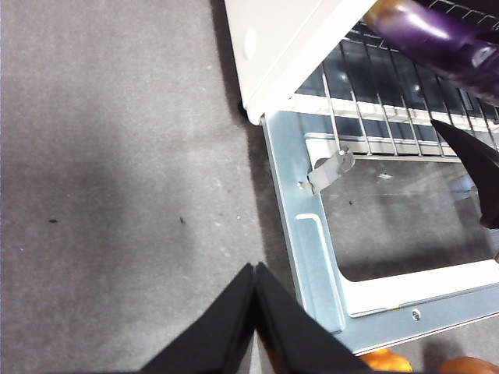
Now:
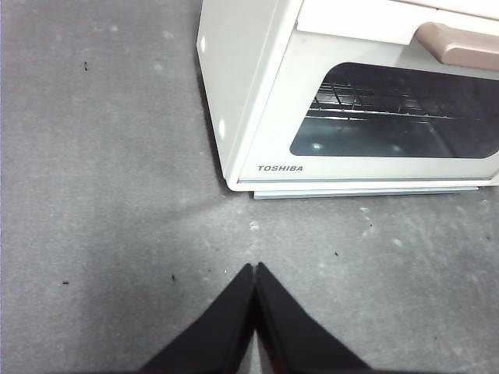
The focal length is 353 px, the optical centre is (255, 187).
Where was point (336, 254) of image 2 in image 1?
[350, 203]
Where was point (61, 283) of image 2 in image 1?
[48, 221]
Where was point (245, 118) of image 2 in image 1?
[301, 38]
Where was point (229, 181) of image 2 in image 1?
[251, 112]
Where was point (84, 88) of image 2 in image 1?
out of view
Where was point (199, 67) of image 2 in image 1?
out of view
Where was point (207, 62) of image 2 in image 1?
out of view
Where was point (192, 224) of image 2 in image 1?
[202, 157]
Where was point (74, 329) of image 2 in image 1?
[68, 279]
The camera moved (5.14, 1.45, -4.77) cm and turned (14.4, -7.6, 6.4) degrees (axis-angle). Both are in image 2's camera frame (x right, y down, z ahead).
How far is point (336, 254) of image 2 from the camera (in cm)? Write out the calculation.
Match in image 1: (350, 203)
Lens distortion: small
Without the rotation = (350, 203) rotated by (-14.4, 7.6, -6.4) degrees = (414, 283)
Parallax in x = 414 - 336 = 78 px
Pixels from centre = 414 - 255 = 159 px
Depth = (focal length * move right - pixels from centre * move ahead) / parallax = (353 * 5.14 - 159 * (-4.77)) / 78 = (1814.42 - (-758.43)) / 78 = 2572.85 / 78 = 33.0 cm
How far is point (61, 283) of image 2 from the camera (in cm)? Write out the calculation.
Match in image 1: (48, 221)
Lens distortion: small
Without the rotation = (48, 221) rotated by (-14.4, 7.6, -6.4) degrees = (106, 330)
Parallax in y = 330 - 283 = 47 px
Pixels from centre = 330 - 187 = 143 px
Depth = (focal length * move down - pixels from centre * move ahead) / parallax = (353 * 1.45 - 143 * (-4.77)) / 47 = (511.85 - (-682.11)) / 47 = 1193.96 / 47 = 25.4 cm
